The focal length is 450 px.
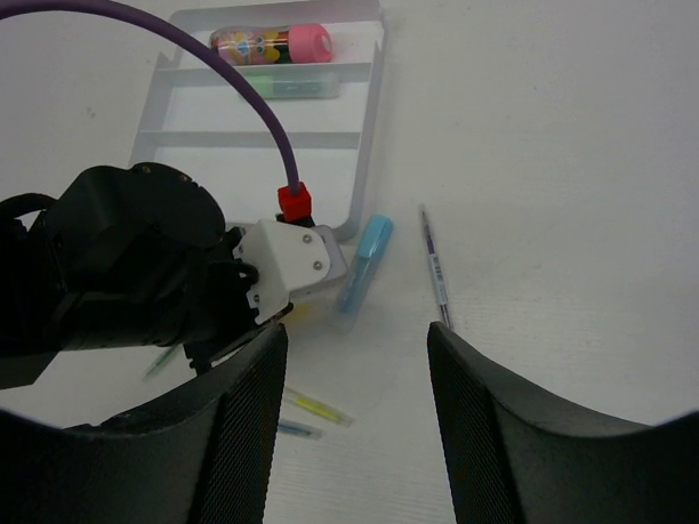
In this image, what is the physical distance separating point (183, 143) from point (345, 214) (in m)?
0.218

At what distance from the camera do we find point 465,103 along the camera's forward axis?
1.490 ft

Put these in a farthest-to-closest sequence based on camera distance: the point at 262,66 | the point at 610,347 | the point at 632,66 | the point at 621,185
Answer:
1. the point at 262,66
2. the point at 632,66
3. the point at 621,185
4. the point at 610,347

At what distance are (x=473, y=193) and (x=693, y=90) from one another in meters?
0.219

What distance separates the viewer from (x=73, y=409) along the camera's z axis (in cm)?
47.8

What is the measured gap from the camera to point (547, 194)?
0.410m

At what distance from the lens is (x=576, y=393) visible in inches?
14.23

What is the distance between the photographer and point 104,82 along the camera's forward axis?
592mm

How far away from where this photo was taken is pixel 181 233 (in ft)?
0.755

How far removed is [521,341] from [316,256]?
0.205 meters

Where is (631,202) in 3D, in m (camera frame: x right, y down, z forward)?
(0.250, -0.053, 0.389)

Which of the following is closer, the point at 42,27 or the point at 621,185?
the point at 621,185

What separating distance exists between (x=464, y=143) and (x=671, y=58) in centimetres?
20.6

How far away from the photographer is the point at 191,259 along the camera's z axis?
24.0cm

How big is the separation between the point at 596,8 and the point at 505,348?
35.6 cm

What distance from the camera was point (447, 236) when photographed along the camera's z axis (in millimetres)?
423

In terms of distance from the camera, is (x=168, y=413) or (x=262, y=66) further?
(x=262, y=66)

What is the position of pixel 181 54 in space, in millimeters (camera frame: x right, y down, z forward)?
(-211, -261, 568)

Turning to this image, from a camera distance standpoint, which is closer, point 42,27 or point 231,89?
point 231,89

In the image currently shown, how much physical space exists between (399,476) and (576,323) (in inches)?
7.87

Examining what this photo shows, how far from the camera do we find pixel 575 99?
1.398 feet

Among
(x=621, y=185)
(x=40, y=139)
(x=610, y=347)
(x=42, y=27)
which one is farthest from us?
(x=42, y=27)

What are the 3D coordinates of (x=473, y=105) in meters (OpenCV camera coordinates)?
(0.125, -0.158, 0.452)
